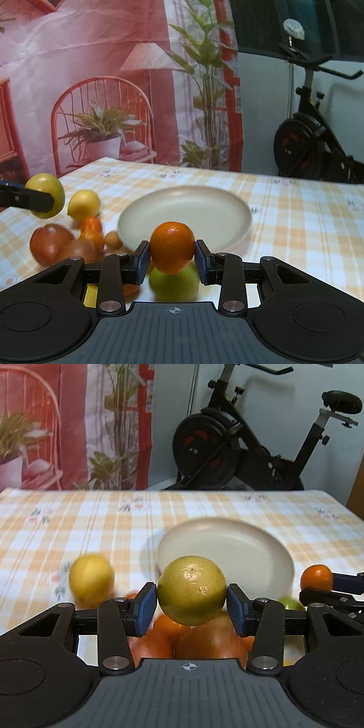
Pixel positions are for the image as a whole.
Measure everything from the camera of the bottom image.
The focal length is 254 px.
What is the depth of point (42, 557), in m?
0.338
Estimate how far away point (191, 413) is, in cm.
168.0
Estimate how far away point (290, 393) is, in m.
1.264
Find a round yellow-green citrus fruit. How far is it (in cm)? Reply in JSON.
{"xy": [191, 590], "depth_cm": 13.7}
